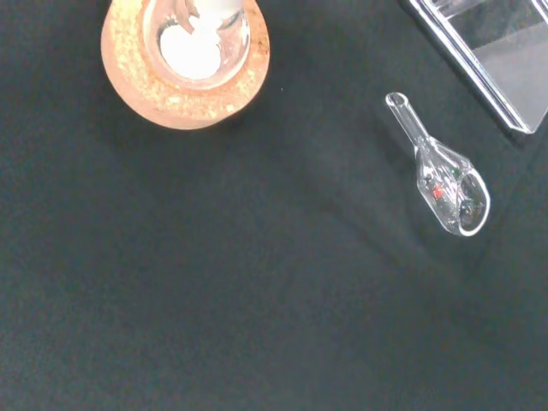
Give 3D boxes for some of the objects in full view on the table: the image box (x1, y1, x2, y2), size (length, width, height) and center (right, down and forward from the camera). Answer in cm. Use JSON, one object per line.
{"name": "clear glass funnel", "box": [386, 92, 491, 236], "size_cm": [10.3, 3.0, 2.8], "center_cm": [10.1, -2.5, 32.8]}

